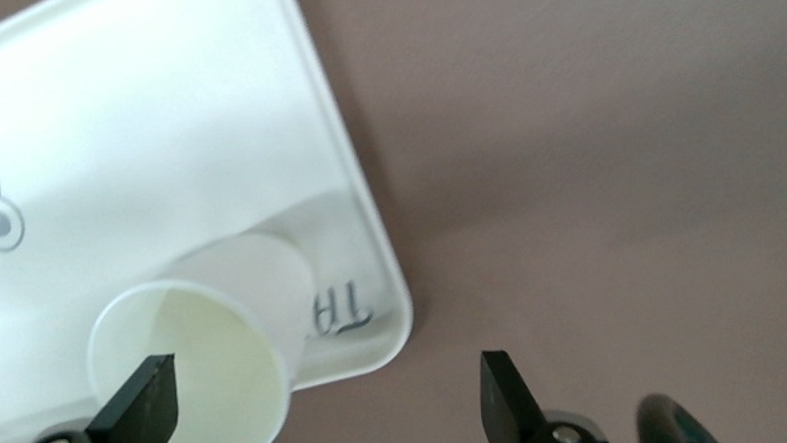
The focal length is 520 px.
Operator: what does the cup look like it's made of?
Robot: it looks like it's made of plastic.
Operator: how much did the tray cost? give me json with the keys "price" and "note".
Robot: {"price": null, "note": "can't tell the price from the photo"}
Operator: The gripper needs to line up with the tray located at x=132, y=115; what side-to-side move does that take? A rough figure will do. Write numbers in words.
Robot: Left by one hundred one millimetres.
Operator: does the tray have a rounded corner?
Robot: yes, the corner of the tray in view is rounded.
